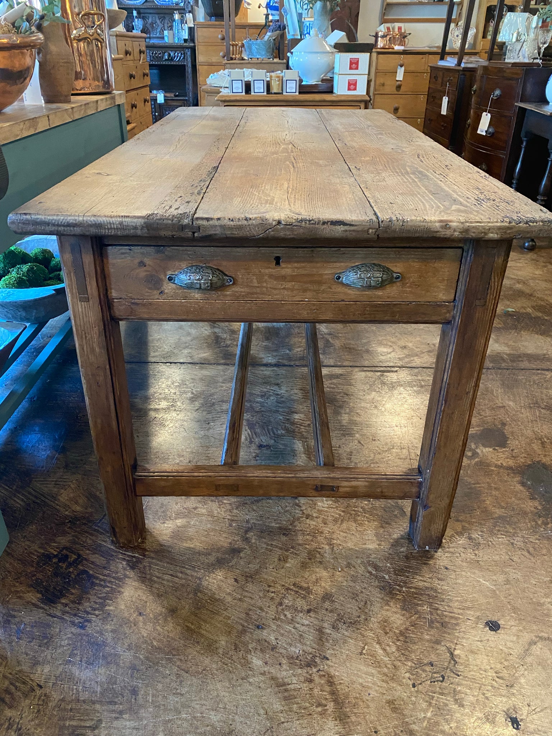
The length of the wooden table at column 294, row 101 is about 79 centimetres.
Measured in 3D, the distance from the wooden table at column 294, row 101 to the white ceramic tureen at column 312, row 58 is 29 centimetres.
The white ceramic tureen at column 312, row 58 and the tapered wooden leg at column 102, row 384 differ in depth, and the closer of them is the tapered wooden leg.
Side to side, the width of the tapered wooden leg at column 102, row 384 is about 10 centimetres.
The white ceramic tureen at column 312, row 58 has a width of 28 centimetres.
